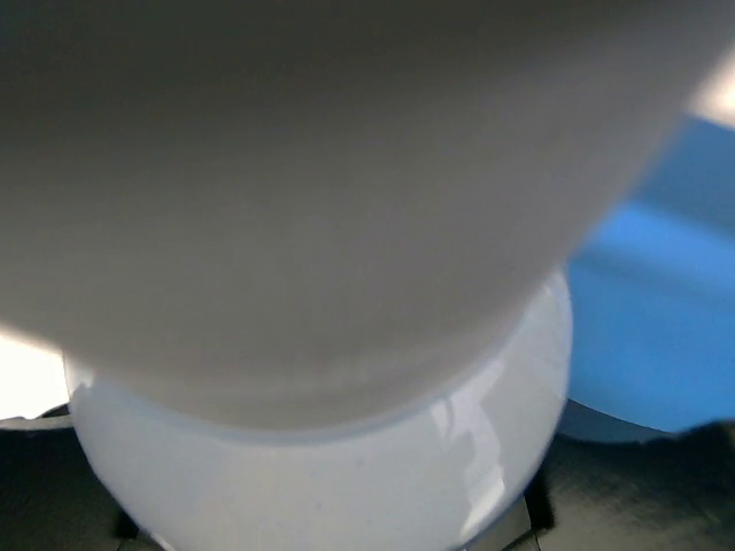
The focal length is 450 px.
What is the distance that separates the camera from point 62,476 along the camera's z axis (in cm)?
3.2

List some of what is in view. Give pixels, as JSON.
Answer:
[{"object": "bottle", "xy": [322, 482]}]

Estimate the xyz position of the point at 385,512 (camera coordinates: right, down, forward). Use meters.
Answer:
(0.001, 0.015, 0.029)

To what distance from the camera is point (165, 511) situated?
0.096 feet

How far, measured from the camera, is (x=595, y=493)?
0.03m

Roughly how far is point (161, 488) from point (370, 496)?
0.046 feet

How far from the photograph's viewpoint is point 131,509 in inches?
1.17

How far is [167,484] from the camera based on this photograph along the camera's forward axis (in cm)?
3.0

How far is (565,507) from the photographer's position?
3.0 cm

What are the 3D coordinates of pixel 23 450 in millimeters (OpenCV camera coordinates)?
(-25, 13, 33)

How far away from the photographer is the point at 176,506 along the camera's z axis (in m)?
0.03

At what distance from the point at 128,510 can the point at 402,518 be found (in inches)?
0.71

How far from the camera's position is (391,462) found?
0.03 metres
